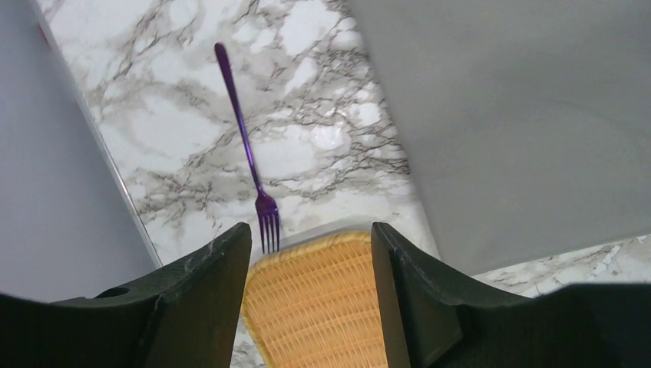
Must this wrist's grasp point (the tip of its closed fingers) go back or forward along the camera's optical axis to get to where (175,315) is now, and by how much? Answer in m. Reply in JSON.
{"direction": "back", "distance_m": 0.077}

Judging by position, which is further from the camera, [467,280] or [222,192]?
[222,192]

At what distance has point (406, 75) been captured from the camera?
11.42 inches

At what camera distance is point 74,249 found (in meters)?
0.355

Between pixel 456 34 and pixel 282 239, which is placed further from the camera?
pixel 282 239

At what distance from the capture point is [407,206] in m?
0.324

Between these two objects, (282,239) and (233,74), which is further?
(282,239)

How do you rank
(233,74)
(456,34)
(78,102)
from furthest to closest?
(78,102)
(233,74)
(456,34)

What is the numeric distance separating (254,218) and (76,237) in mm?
198

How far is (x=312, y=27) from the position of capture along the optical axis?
30.2 cm

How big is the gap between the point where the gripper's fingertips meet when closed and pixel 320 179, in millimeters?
188

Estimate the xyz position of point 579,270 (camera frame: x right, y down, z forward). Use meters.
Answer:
(0.233, 0.077, 0.306)

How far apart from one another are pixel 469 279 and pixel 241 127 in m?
0.291

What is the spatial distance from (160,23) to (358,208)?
273 millimetres

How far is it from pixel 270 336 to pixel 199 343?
313mm

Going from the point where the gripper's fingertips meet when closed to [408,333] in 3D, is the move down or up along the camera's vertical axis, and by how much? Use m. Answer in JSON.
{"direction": "down", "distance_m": 0.020}

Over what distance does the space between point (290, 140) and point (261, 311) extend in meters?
0.191

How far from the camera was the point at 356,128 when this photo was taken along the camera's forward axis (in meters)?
0.316

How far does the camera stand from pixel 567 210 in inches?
11.08

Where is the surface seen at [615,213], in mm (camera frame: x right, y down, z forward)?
(239, 21, 274)

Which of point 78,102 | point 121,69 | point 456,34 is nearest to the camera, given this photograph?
point 456,34

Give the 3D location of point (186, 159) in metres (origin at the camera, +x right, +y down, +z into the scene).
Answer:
(-0.155, -0.030, 0.360)

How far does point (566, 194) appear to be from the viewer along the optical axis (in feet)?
0.921

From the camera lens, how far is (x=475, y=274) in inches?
12.05

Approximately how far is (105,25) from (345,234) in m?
0.329

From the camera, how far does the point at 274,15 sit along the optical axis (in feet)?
1.005

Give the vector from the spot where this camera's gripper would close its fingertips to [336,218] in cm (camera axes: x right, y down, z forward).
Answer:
(1.5, 1.3, 19.3)
